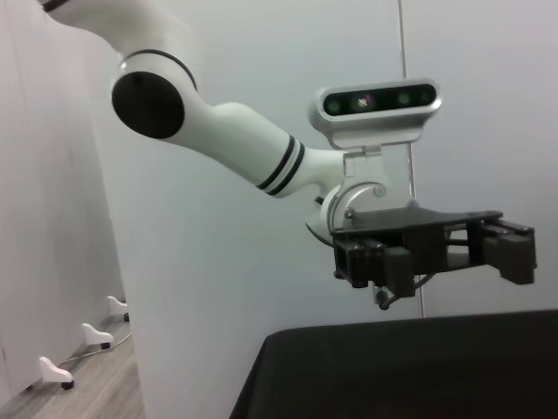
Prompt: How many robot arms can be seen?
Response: One robot arm.

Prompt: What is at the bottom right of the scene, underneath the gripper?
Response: A black-covered surface is below the gripper.

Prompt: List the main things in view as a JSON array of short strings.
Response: ["white robot arm", "camera", "black gripper", "black-covered surface", "white wall panels", "floor", "cable"]

Prompt: Answer this for the image: point (388, 390) closer to the camera than point (17, 265)?
Response: yes

Prompt: Which is closer to the camera if you compare point (48, 114) and point (96, 104)?
Response: point (96, 104)

Prompt: Looking at this photo, what's the depth of the tablecloth at (414, 367)? (Unit: cm)
Response: approximately 61.1cm

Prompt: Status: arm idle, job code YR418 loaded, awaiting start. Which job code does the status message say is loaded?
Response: The loaded job code is YR418.

